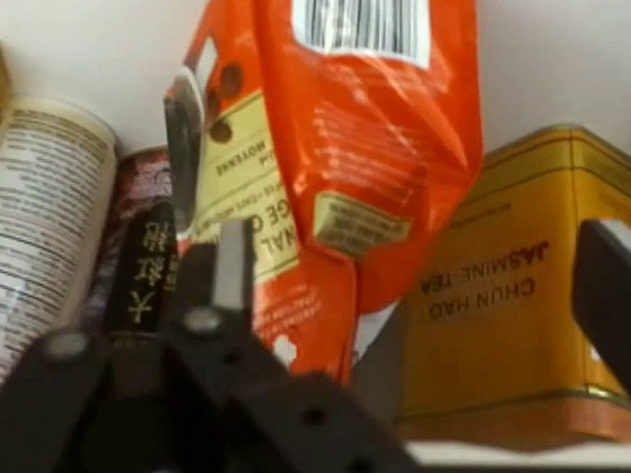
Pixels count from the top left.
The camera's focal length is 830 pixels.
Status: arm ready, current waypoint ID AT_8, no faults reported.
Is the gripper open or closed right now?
It looks open.
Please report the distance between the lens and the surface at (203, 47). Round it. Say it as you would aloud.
Twenty-four centimetres.
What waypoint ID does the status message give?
The status message gives the waypoint ID as AT_8.
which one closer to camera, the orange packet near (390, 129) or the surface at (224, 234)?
The surface at (224, 234).
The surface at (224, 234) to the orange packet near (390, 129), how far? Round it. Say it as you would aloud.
Seven centimetres.
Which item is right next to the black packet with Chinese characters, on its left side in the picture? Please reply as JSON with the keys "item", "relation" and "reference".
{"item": "white cylinder covered in printed text", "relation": "next to, on the left", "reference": "black packet with Chinese characters"}
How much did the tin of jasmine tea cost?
I can't tell the price of the tea from this photo.
